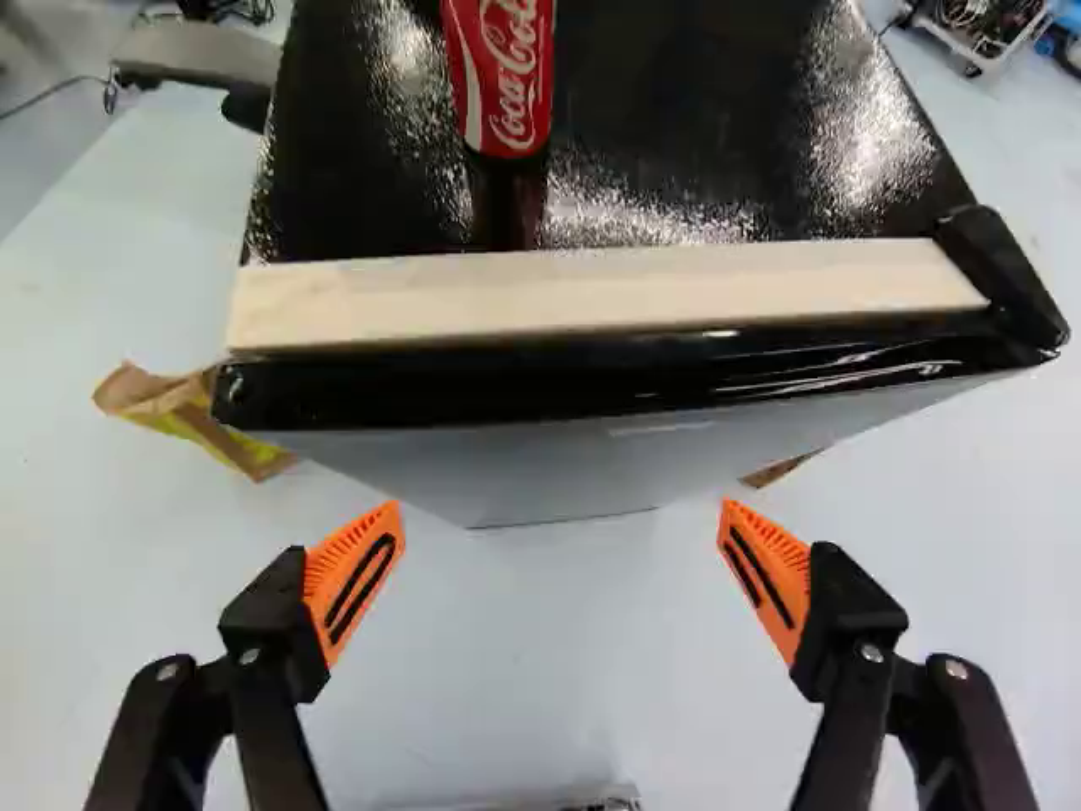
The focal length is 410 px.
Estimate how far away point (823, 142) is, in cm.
28.0
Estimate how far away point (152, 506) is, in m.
0.914
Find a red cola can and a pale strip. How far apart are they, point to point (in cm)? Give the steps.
Red cola can: pixel (502, 76), depth ≈ 21.7 cm
Pale strip: pixel (608, 293), depth ≈ 22.6 cm
Offset in the image plane ≈ 13.0 cm
Depth offset = 22.6 − 21.7 = 0.9 cm
Straight-line distance = √(offset in the image plane² + depth offset²) = √(13.0² + 0.9²) = 13.0 cm
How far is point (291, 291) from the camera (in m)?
0.222
